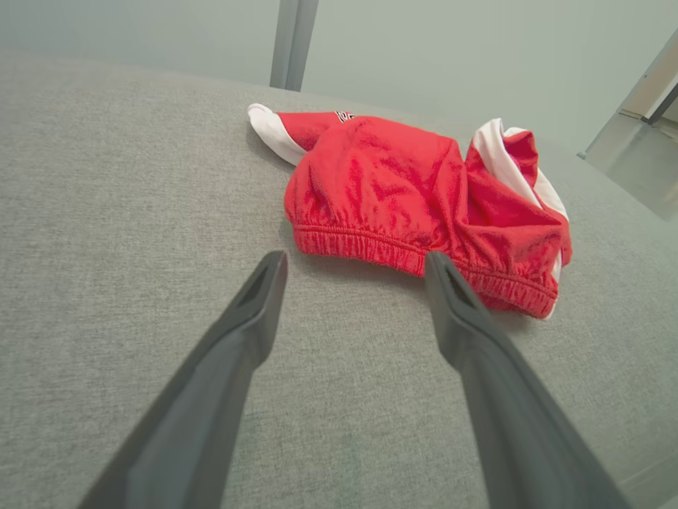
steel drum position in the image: Steel drum not visible.
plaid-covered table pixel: No plaid-covered table in this image.
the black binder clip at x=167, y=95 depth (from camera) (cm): Not in the image.
range to point x=12, y=374 (cm): 13.3
